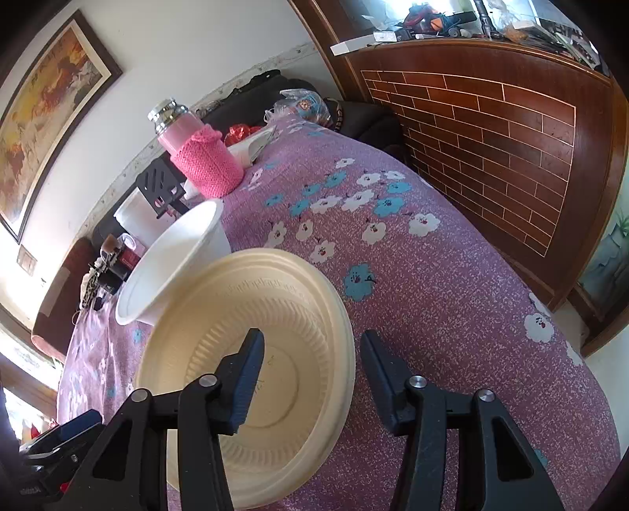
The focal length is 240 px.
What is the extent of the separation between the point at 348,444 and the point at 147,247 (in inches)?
17.63

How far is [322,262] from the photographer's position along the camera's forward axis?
0.555ft

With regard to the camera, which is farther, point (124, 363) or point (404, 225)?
point (124, 363)

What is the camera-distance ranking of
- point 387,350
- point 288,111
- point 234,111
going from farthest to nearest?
point 234,111 → point 288,111 → point 387,350

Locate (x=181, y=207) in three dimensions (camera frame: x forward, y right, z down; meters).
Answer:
(0.337, -0.206, -0.102)

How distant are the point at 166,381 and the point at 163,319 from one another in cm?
4.5

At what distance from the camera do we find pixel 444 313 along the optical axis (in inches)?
4.20

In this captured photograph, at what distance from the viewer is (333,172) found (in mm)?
222

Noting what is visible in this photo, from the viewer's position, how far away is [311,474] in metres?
0.06

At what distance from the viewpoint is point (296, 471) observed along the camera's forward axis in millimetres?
61

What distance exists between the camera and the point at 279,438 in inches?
4.52

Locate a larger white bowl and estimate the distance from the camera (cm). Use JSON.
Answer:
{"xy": [177, 255], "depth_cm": 24.8}

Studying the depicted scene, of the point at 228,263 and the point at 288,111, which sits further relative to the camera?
the point at 288,111

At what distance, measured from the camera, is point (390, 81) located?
2.248ft

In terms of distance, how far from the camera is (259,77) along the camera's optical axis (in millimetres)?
1106

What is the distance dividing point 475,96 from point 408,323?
0.70 meters

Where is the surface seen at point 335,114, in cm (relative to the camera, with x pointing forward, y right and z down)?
(95.5, 11.9, -73.1)

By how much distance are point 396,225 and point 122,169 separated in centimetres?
188.4

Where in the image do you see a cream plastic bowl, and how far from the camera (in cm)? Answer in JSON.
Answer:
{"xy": [251, 298], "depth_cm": 15.2}
